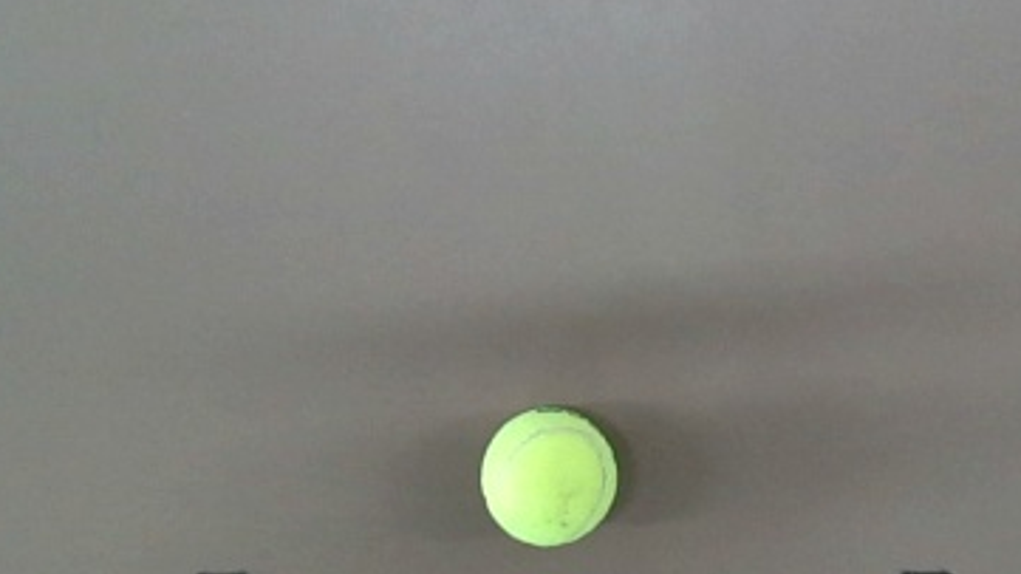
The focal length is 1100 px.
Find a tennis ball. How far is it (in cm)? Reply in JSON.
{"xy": [547, 465], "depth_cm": 52.8}
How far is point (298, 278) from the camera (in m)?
0.56
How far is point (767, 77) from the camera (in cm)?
55.4
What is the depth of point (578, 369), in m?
0.57
